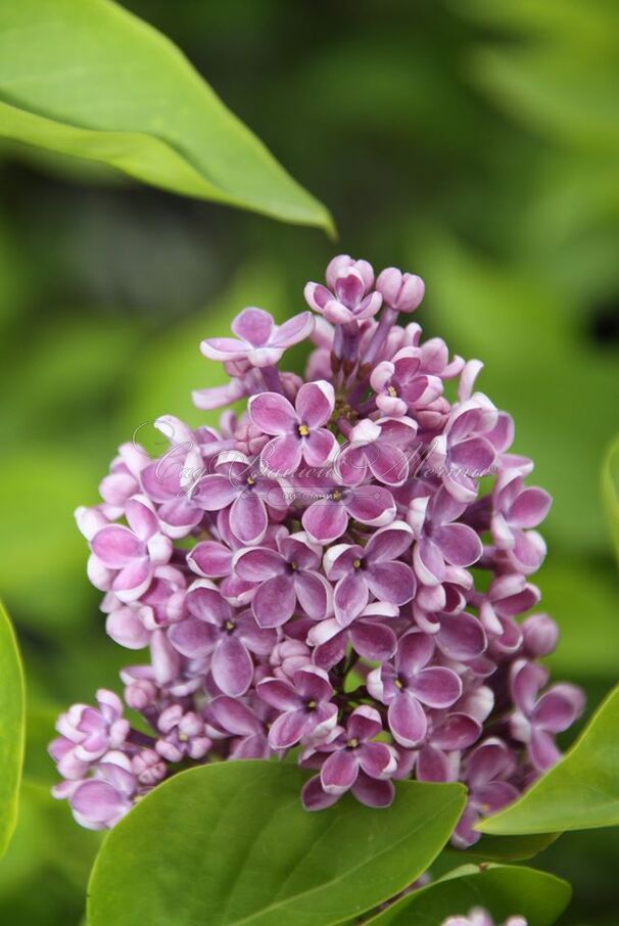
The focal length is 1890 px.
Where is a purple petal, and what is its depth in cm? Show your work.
Pixel: (232, 666)
Edges: (227, 637), (236, 696)
Span in pixels = √((236 - 227)² + (696 - 637)²) = 60 px
Physical span ≈ 1.1 cm
Depth = focal length × physical span / span in pixels = 1890 × 1.1 / 60 = 34.6 cm
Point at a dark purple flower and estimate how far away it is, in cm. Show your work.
Pixel: (413, 688)
Edges: (406, 746), (420, 633)
Span in pixels = √((420 - 406)² + (746 - 633)²) = 114 px
Physical span ≈ 2.1 cm
Depth = focal length × physical span / span in pixels = 1890 × 2.1 / 114 = 34.8 cm
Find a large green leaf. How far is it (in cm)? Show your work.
Pixel: (484, 895)
Edges: (370, 920), (570, 889)
Span in pixels = √((570 - 370)² + (920 - 889)²) = 202 px
Physical span ≈ 3.8 cm
Depth = focal length × physical span / span in pixels = 1890 × 3.8 / 202 = 35.6 cm
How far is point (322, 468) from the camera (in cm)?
34.2
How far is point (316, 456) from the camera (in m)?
0.338
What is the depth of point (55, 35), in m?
0.422
